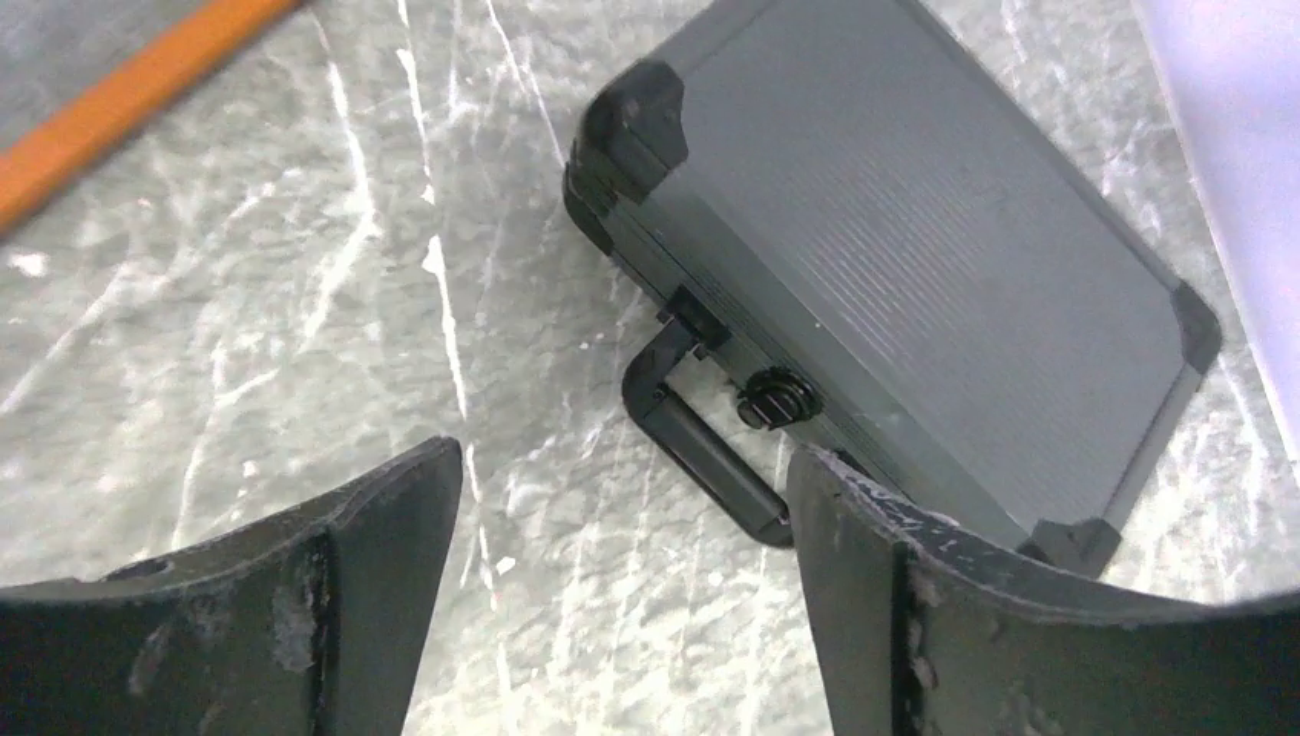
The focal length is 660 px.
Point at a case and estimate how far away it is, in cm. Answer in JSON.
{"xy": [877, 252], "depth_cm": 31.3}
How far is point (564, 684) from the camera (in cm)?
32.8
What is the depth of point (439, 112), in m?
0.37
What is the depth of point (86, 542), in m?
0.29
